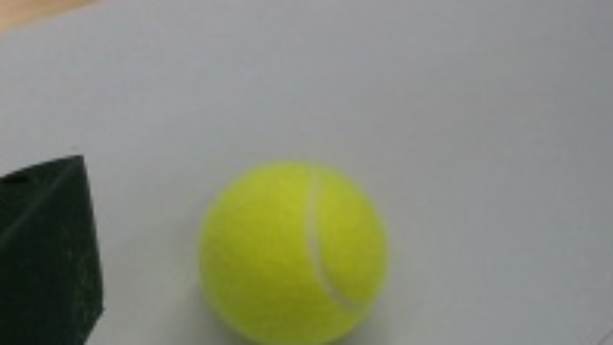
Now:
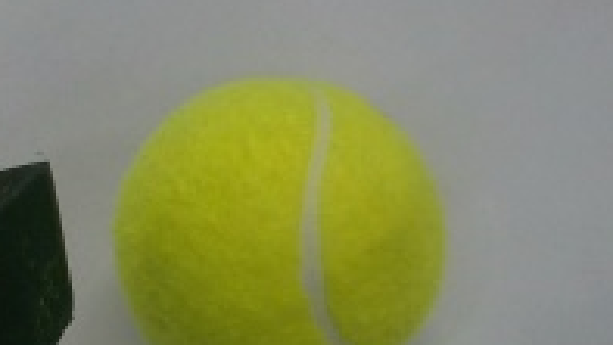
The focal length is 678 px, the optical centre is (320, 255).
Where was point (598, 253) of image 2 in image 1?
[499, 288]
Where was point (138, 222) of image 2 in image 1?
[217, 226]
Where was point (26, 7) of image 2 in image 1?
[129, 150]
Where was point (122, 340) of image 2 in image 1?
[191, 332]
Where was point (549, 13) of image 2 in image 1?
[457, 152]
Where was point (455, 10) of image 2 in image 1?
[397, 151]
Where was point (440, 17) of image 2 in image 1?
[387, 154]
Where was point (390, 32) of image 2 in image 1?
[355, 163]
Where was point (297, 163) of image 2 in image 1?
[303, 188]
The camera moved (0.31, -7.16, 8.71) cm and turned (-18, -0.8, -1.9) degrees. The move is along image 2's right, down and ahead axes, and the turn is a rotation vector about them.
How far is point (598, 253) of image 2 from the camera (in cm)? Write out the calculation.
Match in image 1: (499, 288)
Lens distortion: small
Corrected for the turn = (499, 288) rotated by (18, 0.8, 1.9) degrees = (518, 77)
Parallax in y = 77 - 253 = -176 px
Pixels from centre = 77 - 255 = -178 px
Depth = (focal length × move down - pixels from centre × move ahead) / parallax = (678 × (-7.16) - (-178) × 8.71) / (-176) = (-4854.48 - (-1550.38)) / (-176) = -3304.1 / (-176) = 18.8 cm
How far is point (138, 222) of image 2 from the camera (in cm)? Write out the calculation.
Match in image 1: (217, 226)
Lens distortion: small
Corrected for the turn = (217, 226) rotated by (18, 0.8, 1.9) degrees = (225, -1)
Parallax in y = -1 - 222 = -223 px
Pixels from centre = -1 - 255 = -256 px
Depth = (focal length × move down - pixels from centre × move ahead) / parallax = (678 × (-7.16) - (-256) × 8.71) / (-223) = (-4854.48 - (-2229.76)) / (-223) = -2624.72 / (-223) = 11.8 cm
